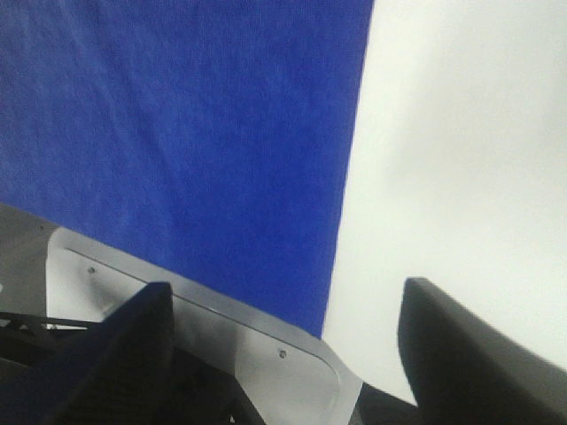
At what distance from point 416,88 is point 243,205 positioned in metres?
0.128

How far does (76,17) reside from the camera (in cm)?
27.9

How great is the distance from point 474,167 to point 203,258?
0.621 ft

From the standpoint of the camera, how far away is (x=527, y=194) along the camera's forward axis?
0.224 m

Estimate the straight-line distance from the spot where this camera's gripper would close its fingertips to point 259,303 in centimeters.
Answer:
20.0

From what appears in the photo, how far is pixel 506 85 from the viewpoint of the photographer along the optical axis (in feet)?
0.686

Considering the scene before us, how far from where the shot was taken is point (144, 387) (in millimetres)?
102

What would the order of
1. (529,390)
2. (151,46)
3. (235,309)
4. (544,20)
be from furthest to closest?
(235,309) > (151,46) > (544,20) > (529,390)

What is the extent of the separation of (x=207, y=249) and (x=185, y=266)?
0.092 feet

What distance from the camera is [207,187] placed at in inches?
11.52

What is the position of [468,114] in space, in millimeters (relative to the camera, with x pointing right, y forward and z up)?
(91, 220, 41)

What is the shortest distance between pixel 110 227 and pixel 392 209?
21.4 cm

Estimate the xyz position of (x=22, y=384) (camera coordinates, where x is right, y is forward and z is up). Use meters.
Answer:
(-0.041, 0.070, -0.030)

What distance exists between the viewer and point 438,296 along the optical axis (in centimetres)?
10.6

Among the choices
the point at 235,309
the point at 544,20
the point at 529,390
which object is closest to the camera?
the point at 529,390

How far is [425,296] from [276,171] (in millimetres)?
173

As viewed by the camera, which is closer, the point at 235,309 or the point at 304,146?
the point at 304,146

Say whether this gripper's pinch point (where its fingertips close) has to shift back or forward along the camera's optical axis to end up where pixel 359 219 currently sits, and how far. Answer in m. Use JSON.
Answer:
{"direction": "forward", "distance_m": 0.142}

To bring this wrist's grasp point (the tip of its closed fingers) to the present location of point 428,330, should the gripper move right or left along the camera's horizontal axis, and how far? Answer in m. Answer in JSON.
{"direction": "right", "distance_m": 0.033}

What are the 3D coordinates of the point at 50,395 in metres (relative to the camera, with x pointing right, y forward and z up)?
(-0.035, 0.067, -0.030)

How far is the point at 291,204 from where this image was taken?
274 mm

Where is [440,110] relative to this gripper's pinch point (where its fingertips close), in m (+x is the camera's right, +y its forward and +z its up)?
(0.079, 0.103, 0.075)

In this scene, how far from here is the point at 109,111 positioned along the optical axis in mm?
298

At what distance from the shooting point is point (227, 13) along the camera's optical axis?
24.3cm

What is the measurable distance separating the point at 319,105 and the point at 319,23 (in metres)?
0.042

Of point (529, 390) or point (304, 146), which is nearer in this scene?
point (529, 390)

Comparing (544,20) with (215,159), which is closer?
(544,20)
